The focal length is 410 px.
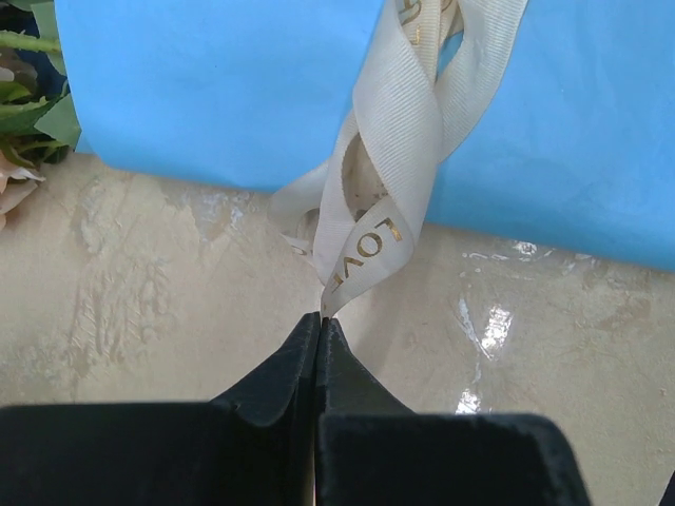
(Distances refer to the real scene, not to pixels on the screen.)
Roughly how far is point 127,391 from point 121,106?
0.573 feet

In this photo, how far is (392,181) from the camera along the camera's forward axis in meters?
0.119

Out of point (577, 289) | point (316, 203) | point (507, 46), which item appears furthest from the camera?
point (577, 289)

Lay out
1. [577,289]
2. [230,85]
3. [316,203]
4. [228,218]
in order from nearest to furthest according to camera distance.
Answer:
[230,85] < [316,203] < [577,289] < [228,218]

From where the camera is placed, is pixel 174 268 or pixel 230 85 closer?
pixel 230 85

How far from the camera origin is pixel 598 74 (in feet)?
0.451

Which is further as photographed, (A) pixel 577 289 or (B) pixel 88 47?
(A) pixel 577 289

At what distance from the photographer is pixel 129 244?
0.242 metres

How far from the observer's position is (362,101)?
12.0 centimetres

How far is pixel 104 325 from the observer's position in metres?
0.252

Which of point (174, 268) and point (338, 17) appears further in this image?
point (174, 268)

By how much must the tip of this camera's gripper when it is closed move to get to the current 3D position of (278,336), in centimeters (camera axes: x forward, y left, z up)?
(8.4, 2.9, -2.1)

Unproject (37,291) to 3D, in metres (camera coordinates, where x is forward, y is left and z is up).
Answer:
(0.258, 0.195, -0.022)

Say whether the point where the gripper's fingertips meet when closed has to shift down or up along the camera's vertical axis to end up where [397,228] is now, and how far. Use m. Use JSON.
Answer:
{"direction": "up", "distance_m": 0.033}

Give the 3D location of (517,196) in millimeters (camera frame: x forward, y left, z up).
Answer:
(152, -64, 22)

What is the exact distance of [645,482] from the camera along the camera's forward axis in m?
0.206

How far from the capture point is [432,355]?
0.715 feet

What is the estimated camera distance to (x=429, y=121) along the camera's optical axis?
11.6 cm

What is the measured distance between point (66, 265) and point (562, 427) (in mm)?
299

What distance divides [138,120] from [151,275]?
0.331 feet

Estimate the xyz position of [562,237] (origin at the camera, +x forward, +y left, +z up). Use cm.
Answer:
(16.2, -8.6, 0.7)

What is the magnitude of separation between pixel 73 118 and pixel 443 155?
6.75 inches

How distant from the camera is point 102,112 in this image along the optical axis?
17.4 cm

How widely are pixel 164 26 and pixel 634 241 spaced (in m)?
0.196

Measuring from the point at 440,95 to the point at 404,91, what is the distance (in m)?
0.022

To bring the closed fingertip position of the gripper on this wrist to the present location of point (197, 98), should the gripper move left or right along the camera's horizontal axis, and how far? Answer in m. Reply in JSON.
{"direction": "left", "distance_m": 0.051}

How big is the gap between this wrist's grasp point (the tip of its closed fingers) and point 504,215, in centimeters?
8.3
